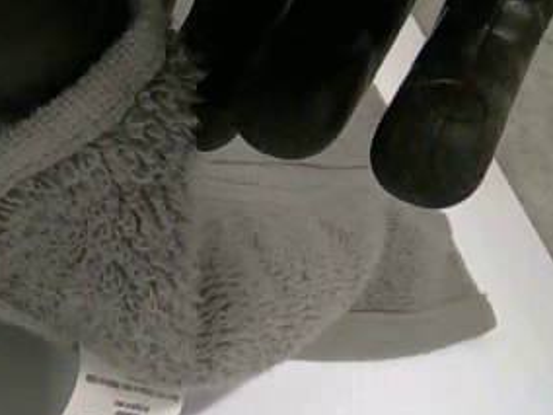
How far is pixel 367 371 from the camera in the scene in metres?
0.319

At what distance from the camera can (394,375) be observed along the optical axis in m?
0.337

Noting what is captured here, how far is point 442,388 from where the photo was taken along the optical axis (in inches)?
14.52

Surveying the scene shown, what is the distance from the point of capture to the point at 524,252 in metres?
0.622

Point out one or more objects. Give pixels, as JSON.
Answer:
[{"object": "white care label", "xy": [102, 414]}]

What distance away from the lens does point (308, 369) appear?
0.932 ft

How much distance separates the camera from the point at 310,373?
11.20 inches

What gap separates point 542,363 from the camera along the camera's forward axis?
51.6cm
